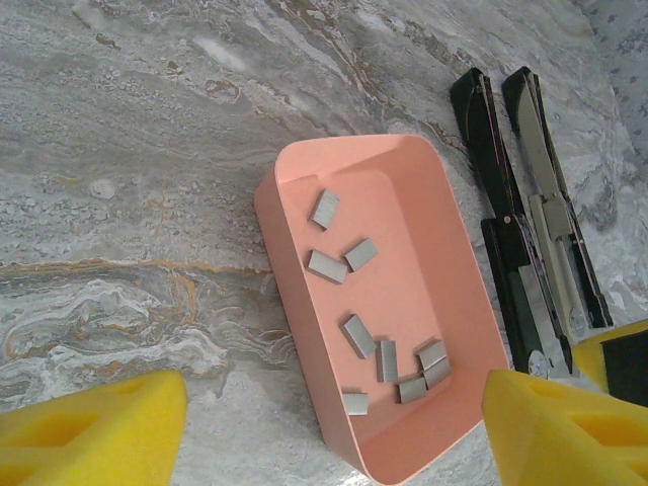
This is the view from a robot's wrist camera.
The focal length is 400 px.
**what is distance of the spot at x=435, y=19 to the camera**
0.391 m.

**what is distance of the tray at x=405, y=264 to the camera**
0.287 m.

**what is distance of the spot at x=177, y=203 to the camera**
0.209 m.

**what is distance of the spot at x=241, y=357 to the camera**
0.209 m.

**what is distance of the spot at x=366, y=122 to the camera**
0.302 m.

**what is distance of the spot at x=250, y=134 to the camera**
0.244 m.

